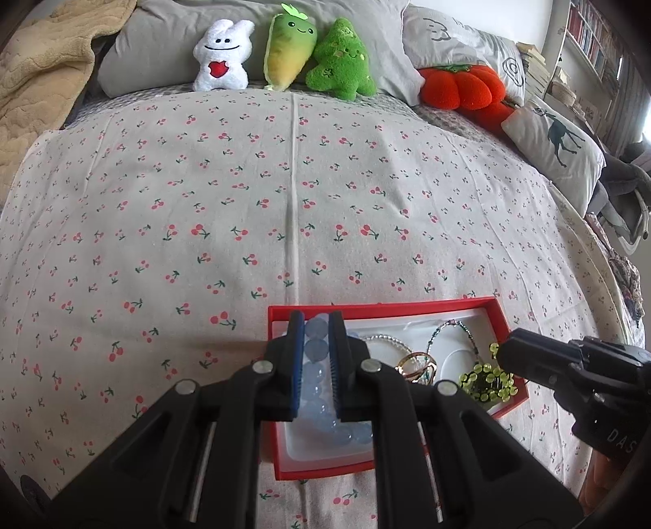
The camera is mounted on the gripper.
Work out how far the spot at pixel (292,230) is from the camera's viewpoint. Approximately 22 cm
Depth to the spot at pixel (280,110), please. Approximately 31 cm
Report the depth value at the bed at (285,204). Approximately 24 cm
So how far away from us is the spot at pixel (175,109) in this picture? Approximately 27 cm
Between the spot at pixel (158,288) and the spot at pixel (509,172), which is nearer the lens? The spot at pixel (158,288)
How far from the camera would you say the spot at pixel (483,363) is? Approximately 15 cm
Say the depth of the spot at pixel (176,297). Approximately 17 cm
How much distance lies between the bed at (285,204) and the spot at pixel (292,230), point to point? Approximately 4 cm
